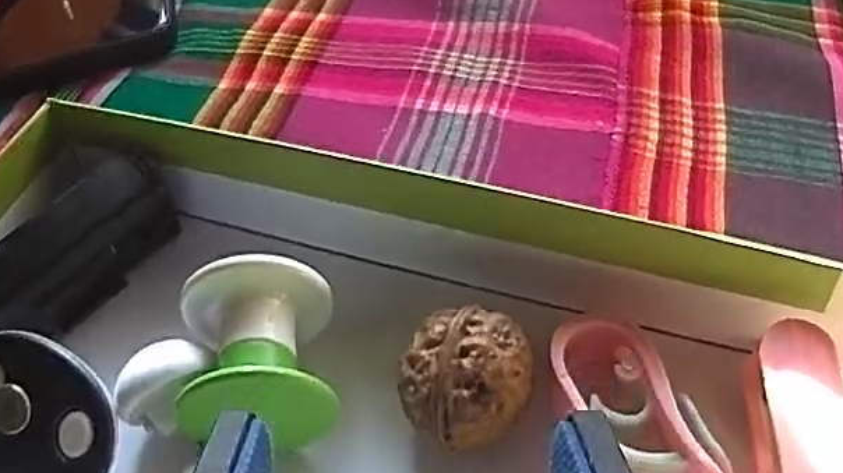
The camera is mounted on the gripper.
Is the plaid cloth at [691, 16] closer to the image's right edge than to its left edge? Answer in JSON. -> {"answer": "yes"}
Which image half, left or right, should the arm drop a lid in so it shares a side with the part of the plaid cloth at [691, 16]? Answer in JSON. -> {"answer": "right"}
